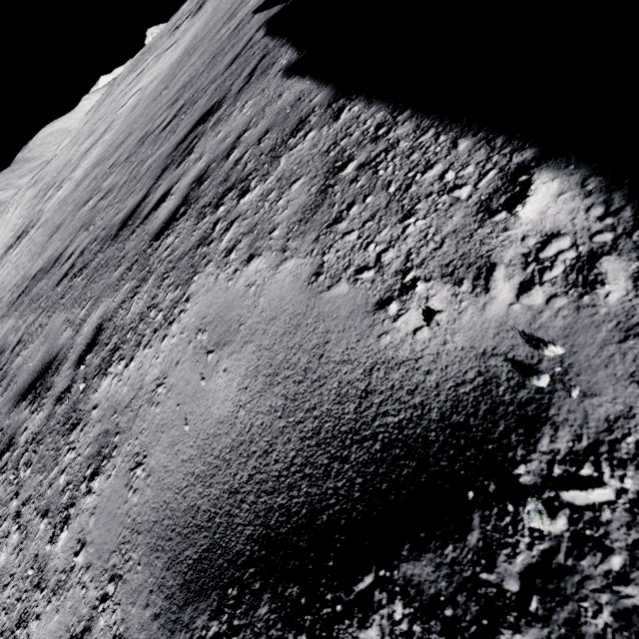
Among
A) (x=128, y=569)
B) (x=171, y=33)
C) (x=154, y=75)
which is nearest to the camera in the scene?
(x=128, y=569)

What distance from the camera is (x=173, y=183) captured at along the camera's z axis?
3908mm

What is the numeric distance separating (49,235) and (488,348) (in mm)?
14139

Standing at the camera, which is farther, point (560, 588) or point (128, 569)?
point (128, 569)

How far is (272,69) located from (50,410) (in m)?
4.05

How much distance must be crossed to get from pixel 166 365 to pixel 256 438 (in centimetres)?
88

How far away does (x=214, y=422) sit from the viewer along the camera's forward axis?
3.98 ft

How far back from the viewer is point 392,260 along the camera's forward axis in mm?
1008

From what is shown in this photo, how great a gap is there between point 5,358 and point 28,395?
3126 mm

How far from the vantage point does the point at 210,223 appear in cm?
229

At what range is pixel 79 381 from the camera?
2.48 metres

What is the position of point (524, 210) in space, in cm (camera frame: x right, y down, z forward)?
(52, -28, 81)

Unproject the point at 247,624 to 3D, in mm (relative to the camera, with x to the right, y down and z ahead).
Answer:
(-178, 752, 788)

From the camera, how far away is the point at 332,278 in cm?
115

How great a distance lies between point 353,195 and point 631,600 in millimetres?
1293

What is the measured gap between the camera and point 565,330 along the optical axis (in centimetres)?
64

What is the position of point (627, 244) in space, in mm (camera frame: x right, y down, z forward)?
(615, -151, 638)

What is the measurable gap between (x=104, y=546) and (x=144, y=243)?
110 inches

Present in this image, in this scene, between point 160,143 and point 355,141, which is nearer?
point 355,141

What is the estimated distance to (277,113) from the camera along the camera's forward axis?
8.63 feet

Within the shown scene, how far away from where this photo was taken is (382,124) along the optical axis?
1.46 metres

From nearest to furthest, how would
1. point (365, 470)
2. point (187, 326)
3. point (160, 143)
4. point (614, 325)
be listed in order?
point (614, 325)
point (365, 470)
point (187, 326)
point (160, 143)

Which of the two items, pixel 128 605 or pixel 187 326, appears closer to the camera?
pixel 128 605
